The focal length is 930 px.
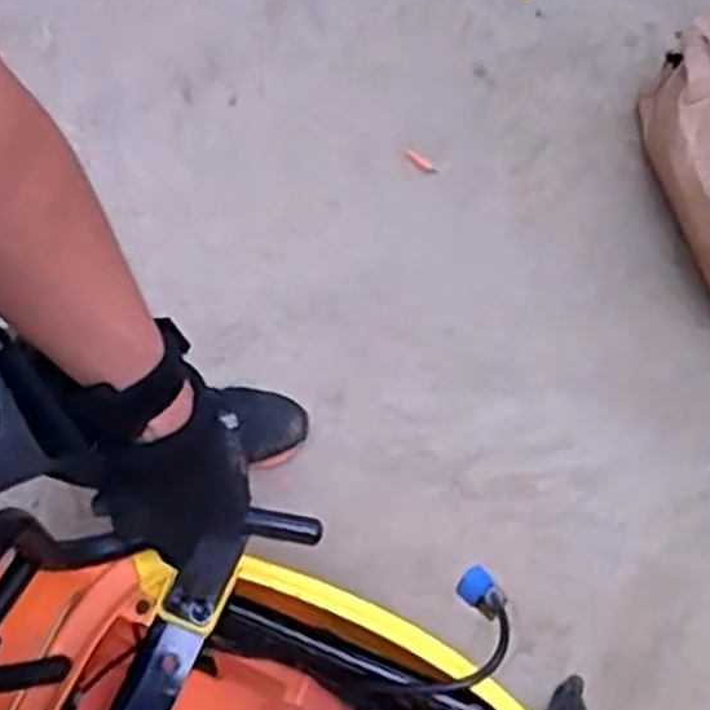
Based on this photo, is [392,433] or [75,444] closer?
[75,444]

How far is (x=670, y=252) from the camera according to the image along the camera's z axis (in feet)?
4.166

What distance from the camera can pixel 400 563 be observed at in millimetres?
1192

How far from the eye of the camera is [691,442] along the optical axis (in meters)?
1.224

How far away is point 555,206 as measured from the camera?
131.2 cm

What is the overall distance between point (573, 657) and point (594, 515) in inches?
6.63

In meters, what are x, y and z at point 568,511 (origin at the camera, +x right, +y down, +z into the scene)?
(0.273, 0.194, 1.210)

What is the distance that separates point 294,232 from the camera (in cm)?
134.9

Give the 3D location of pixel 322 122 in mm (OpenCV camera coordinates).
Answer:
(-49, -360, 1393)

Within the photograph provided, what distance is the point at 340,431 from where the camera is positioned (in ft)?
4.084

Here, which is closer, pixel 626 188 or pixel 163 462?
pixel 163 462

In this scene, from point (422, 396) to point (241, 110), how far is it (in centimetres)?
52.3

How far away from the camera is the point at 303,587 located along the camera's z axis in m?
0.662

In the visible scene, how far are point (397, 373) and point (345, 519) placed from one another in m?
0.202

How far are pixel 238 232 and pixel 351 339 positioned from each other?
23.8 centimetres

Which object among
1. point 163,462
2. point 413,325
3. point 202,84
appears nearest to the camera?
point 163,462

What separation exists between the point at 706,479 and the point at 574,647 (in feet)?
0.894

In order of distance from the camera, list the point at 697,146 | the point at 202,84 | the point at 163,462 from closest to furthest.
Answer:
the point at 163,462 → the point at 697,146 → the point at 202,84

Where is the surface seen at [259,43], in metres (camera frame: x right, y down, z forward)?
(-0.155, -0.506, 1.454)

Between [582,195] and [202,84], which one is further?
[202,84]

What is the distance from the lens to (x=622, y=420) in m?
1.236

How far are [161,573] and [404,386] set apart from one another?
64.8 cm

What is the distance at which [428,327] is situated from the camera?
1292 millimetres
